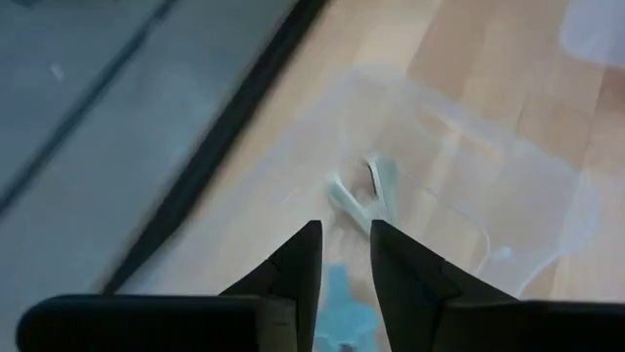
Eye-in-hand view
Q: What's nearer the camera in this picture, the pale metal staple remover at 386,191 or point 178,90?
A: pale metal staple remover at 386,191
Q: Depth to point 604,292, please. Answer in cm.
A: 18.9
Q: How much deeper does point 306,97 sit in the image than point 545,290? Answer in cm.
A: 7.7
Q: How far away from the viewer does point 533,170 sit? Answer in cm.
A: 22.2
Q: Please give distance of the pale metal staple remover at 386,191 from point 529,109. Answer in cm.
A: 13.0
